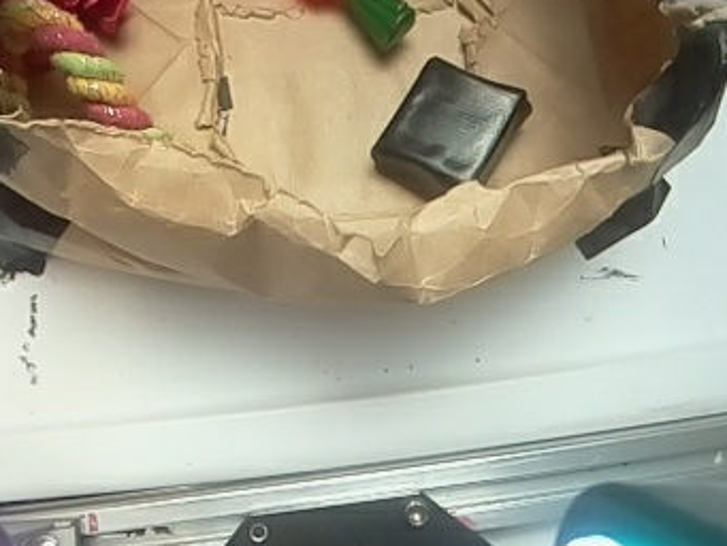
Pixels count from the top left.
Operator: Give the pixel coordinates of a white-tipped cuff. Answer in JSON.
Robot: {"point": null}
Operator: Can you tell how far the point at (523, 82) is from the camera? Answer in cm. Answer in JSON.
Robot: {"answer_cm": 30.4}
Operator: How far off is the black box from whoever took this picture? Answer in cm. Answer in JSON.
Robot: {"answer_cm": 27.6}
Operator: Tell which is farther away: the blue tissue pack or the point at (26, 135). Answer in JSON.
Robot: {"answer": null}
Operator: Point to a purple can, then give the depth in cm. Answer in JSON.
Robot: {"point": null, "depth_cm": null}
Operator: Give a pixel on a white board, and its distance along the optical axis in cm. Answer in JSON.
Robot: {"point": [261, 380], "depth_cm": 27.9}
